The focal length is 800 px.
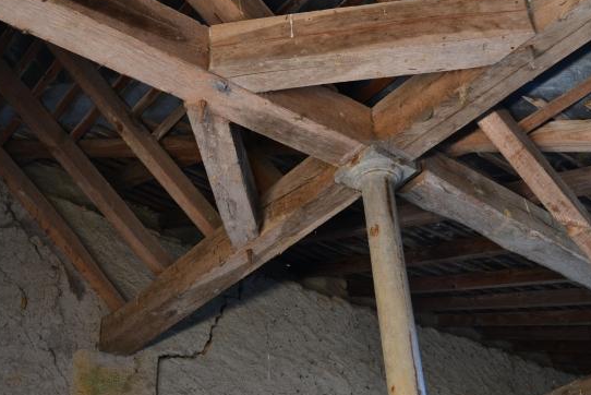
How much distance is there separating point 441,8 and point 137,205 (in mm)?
2177

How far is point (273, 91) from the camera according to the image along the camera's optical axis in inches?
84.6

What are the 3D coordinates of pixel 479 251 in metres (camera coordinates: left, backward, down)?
(-0.81, -3.53, 0.24)

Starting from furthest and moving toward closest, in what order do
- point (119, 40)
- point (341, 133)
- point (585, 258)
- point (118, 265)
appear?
point (118, 265)
point (585, 258)
point (341, 133)
point (119, 40)

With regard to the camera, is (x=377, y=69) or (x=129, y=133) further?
(x=129, y=133)

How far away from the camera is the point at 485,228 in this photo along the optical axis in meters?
2.71

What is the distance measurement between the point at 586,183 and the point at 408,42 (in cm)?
111

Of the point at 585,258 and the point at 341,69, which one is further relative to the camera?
the point at 585,258

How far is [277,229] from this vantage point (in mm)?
2648

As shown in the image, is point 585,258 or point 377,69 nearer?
point 377,69

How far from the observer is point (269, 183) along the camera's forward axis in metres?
2.75

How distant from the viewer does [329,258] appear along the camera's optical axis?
4110 millimetres

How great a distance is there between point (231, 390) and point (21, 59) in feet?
5.32

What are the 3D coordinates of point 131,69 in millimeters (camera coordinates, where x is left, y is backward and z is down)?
(409, -1988, -319)

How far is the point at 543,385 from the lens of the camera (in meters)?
4.94

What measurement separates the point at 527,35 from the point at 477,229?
36.0 inches

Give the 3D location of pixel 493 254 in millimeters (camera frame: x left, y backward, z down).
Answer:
(-879, -3550, 254)

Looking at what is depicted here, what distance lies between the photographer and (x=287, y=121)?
7.28 feet

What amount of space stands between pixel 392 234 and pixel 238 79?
2.13 ft

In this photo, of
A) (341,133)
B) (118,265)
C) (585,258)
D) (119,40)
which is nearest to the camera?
(119,40)

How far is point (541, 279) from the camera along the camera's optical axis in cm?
373

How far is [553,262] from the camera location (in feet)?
9.37

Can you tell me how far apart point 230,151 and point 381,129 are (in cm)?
46
